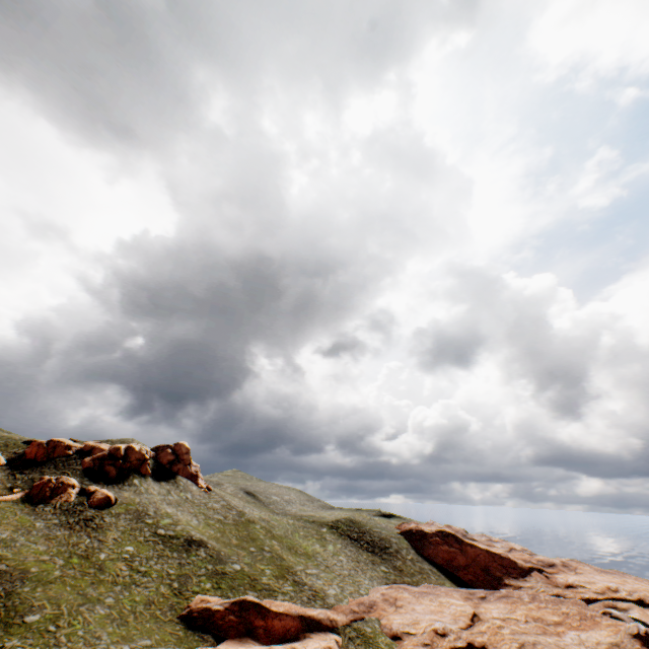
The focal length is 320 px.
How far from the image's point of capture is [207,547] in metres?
48.1

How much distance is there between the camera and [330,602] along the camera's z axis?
143ft

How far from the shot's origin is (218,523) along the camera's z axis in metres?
57.4

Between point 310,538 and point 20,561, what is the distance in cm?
4350

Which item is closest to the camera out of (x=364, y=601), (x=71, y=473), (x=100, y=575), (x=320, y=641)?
(x=320, y=641)

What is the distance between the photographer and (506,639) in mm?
35188

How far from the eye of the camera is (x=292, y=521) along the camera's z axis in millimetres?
68688

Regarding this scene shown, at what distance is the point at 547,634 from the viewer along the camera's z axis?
4184 centimetres

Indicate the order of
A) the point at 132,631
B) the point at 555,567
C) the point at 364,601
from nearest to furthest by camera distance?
the point at 132,631, the point at 364,601, the point at 555,567

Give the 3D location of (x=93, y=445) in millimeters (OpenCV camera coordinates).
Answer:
(-44345, 23293, 62375)

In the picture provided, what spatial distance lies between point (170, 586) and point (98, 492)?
21.3m

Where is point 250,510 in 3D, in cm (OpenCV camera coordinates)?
(-1539, 3896, 6794)

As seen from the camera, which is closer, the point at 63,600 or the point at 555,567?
the point at 63,600

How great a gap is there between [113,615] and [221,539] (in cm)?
2140

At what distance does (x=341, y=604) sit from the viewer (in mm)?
43562

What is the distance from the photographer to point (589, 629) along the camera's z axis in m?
42.9

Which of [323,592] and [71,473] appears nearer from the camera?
[323,592]

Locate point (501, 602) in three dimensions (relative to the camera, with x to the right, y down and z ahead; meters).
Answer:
(26.98, 42.43, 49.47)

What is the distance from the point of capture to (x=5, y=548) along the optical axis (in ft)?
121

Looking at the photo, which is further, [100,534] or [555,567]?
[555,567]

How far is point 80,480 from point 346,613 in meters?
47.4

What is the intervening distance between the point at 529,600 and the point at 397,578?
19857 mm

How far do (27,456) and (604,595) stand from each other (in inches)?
4119
